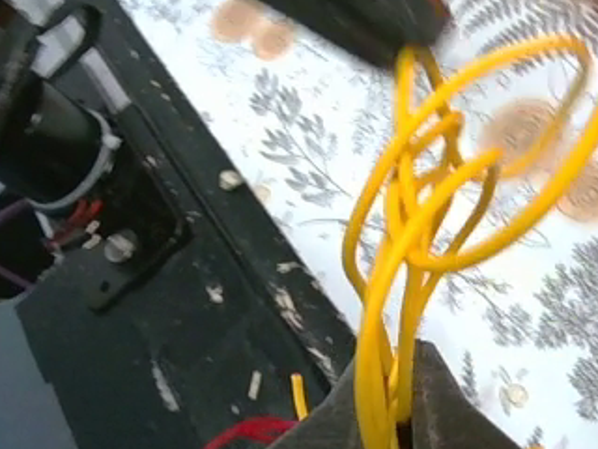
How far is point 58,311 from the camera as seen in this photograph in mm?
428

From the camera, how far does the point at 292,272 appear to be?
0.365 metres

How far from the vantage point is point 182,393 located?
359mm

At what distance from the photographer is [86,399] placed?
0.388 m

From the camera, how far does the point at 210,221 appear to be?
1.336 ft

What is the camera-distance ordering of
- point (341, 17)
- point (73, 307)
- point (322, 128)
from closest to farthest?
point (341, 17) → point (322, 128) → point (73, 307)

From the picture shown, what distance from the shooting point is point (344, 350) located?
329 millimetres

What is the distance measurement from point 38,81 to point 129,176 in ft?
0.223

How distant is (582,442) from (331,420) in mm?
188

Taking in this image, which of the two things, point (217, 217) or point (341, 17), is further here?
point (217, 217)

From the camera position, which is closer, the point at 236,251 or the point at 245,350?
the point at 245,350

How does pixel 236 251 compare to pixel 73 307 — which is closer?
pixel 236 251

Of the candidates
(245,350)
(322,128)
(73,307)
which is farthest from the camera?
(73,307)

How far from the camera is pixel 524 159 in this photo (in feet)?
1.015

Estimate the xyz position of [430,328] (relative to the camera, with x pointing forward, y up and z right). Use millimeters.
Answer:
(302, -44, 55)

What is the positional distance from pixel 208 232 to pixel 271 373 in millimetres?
96

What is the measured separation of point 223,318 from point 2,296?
167 millimetres

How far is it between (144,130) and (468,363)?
267mm

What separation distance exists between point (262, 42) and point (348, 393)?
0.356 meters

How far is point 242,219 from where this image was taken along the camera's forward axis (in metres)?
0.397

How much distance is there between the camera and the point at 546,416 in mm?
262

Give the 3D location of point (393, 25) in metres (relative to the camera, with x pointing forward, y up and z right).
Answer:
(0.093, 0.025, 0.012)

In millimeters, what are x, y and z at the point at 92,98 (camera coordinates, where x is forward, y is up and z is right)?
(503, 81, -131)
